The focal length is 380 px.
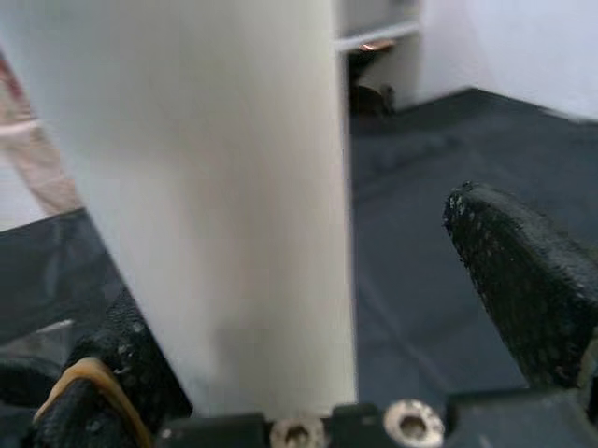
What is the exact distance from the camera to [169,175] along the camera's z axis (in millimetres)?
53

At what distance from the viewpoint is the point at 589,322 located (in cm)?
5.6

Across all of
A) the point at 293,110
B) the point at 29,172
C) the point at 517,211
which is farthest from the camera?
the point at 29,172

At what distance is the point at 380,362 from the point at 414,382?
2.7cm

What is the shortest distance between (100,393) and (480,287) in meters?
0.08

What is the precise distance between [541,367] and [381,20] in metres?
0.81

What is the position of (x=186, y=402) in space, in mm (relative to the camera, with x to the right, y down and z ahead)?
(-21, 34, 70)

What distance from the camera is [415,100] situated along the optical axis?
0.83 m

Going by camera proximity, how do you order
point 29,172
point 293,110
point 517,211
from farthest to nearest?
point 29,172, point 517,211, point 293,110

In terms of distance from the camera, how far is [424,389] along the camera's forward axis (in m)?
0.27

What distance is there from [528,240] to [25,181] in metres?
0.85

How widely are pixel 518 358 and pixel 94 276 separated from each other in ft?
1.22

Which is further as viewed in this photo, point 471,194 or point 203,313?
point 471,194

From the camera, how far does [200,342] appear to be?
2.44 inches

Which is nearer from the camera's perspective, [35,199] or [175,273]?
[175,273]

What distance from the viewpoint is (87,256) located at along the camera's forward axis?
38.2 cm

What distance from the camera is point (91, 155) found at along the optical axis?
0.176 feet

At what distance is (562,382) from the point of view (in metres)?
0.06

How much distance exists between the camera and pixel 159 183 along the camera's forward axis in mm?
54

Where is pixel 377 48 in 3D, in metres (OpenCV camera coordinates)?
(0.159, -0.350, 0.765)

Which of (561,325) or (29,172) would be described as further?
(29,172)

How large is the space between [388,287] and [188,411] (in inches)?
11.94

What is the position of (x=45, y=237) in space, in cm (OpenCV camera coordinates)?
(-27.2, 1.9, 40.3)
